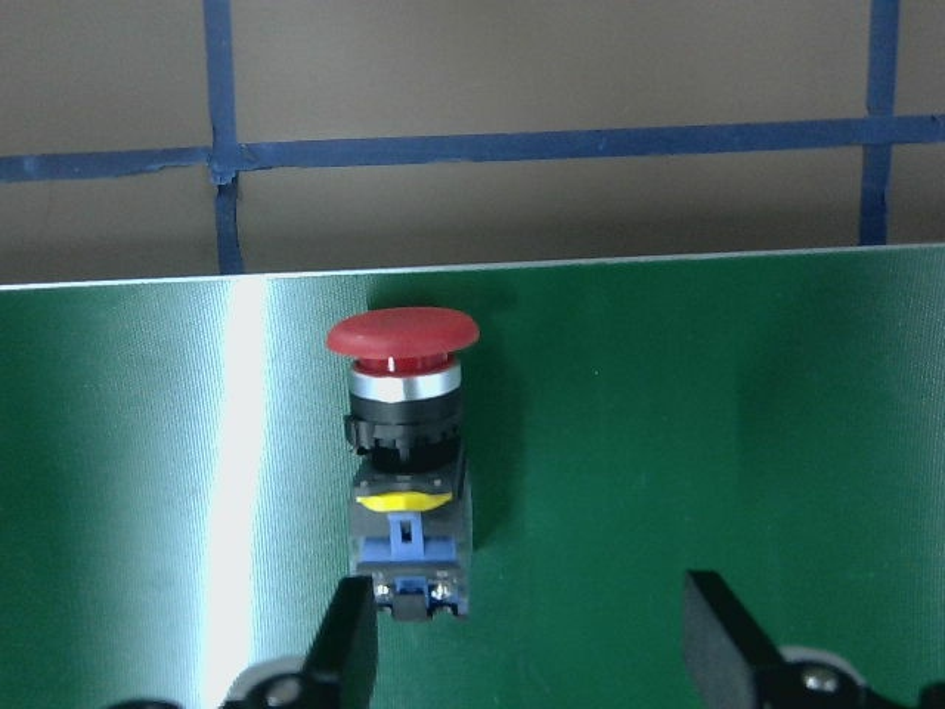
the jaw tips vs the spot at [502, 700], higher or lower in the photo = Higher.
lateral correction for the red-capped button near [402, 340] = Left.
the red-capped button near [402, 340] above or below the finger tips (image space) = Above.
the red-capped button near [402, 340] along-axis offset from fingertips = 0.8 in.
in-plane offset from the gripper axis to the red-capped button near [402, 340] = Left 1.2 in / up 2.3 in.
